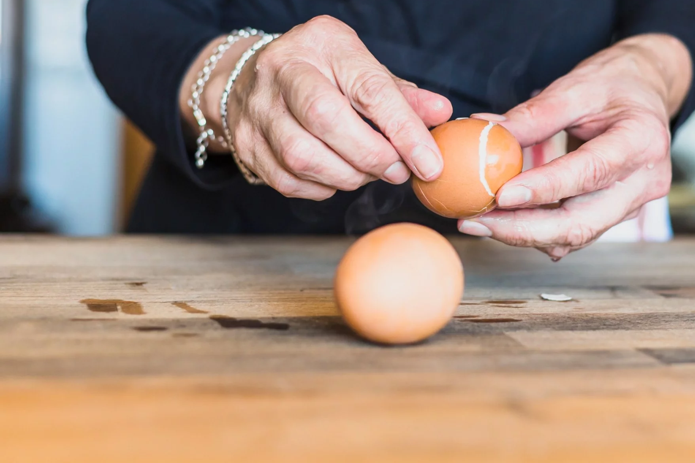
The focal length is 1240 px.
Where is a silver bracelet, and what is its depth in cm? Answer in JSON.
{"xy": [225, 104], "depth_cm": 54.8}
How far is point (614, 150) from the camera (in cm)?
53.4
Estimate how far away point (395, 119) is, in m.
0.50
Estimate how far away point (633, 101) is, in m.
0.56
